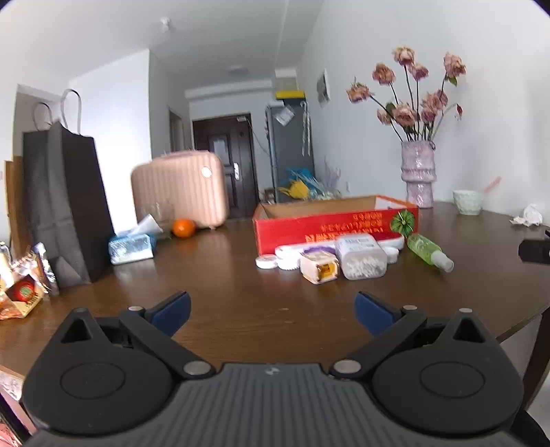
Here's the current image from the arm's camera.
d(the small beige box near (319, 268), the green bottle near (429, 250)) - 173 millimetres
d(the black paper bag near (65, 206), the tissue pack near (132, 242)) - 181 millimetres
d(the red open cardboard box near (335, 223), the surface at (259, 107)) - 4771 millimetres
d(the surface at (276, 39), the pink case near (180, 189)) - 2982 millimetres
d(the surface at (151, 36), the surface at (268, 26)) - 1341 millimetres
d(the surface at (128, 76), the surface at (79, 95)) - 797 millimetres
